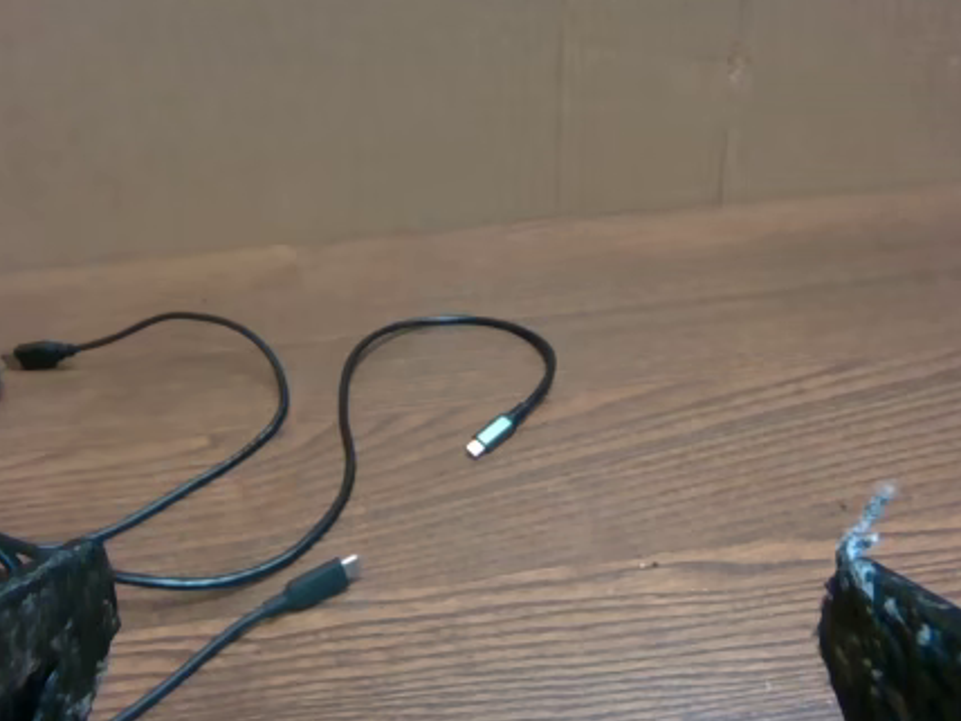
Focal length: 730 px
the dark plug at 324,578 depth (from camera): 29.2 cm
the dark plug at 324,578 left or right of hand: left
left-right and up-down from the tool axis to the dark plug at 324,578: left 6.2 cm / down 14.7 cm
